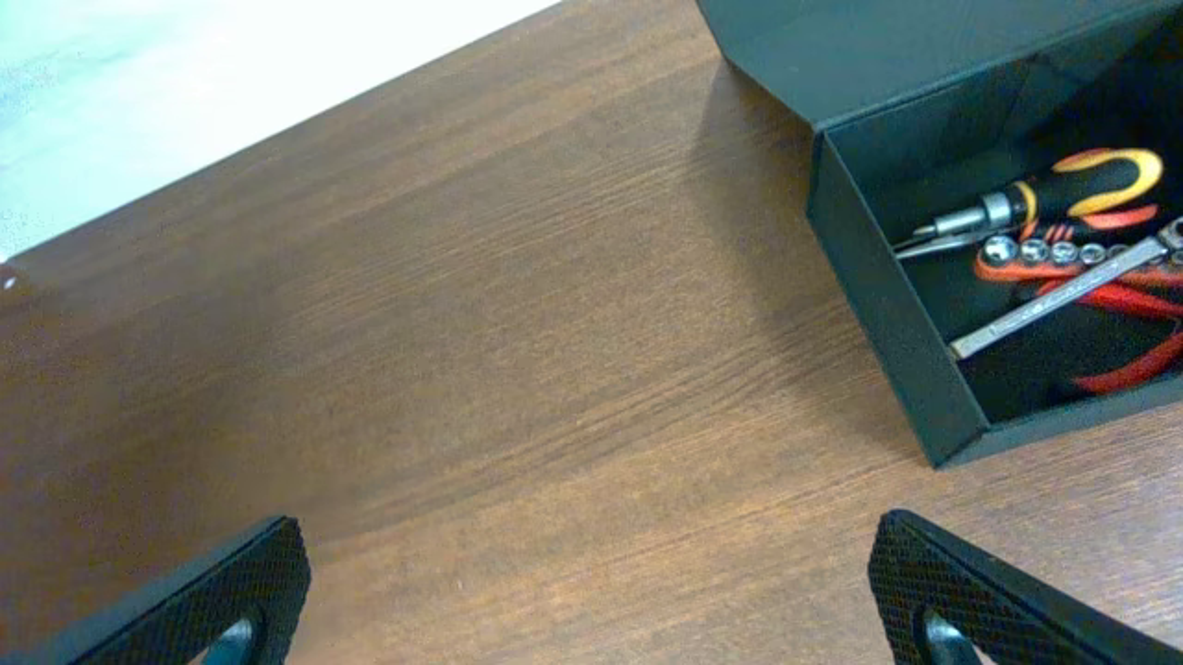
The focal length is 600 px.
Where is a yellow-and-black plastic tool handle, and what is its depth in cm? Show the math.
Position in the image: (1098, 178)
Endpoints: (1076, 154), (1093, 212)
Apparent size = √((1093 - 1076)² + (212 - 154)²) = 60 px
Real size ≈ 3.3 cm
Distance = focal length × real size / apparent size = 600 × 3.3 / 60 = 33.0 cm
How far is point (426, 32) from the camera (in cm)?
54.1
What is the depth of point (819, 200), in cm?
37.0
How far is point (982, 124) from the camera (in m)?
0.358
